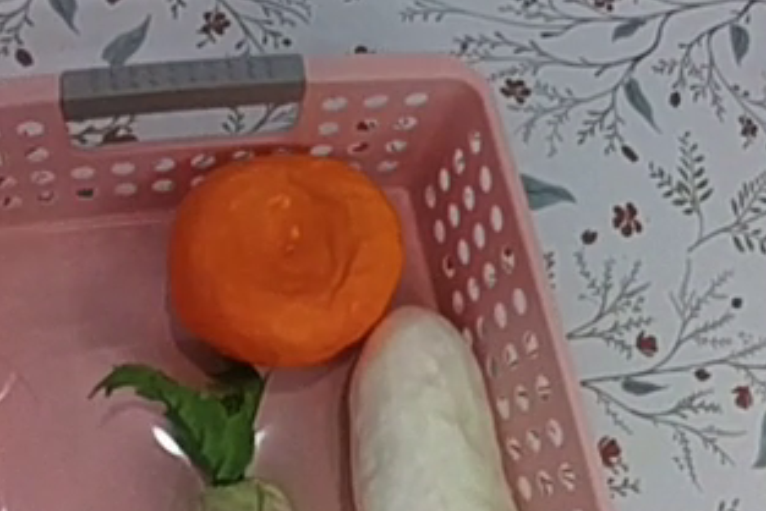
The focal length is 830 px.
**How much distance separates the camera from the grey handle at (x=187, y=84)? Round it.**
25 cm.

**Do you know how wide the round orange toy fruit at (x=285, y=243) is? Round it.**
8 cm.

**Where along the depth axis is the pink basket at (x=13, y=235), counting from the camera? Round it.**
29 cm.

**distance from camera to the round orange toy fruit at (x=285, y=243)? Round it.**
27 cm.

